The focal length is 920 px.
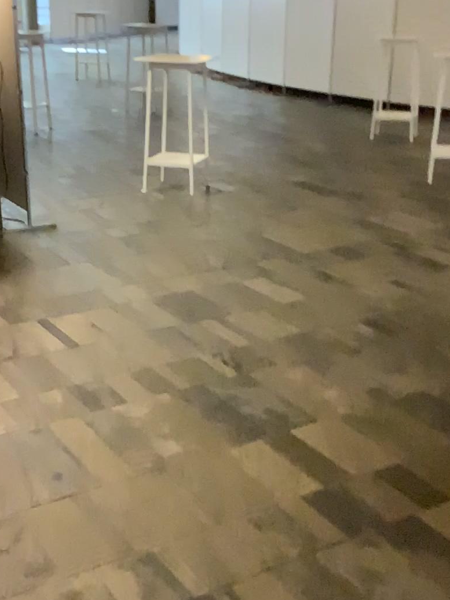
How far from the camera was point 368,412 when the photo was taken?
13.8 feet

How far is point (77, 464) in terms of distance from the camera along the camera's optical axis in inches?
147

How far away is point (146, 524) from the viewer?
3.33 metres

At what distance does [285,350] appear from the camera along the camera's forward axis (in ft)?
16.0

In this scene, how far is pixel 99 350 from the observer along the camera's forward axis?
190 inches

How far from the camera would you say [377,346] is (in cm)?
492

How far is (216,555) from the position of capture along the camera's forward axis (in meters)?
3.16

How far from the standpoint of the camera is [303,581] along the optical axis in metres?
3.03

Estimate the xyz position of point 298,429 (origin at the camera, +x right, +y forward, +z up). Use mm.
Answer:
(323, 4049, -567)

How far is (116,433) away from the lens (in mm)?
3978
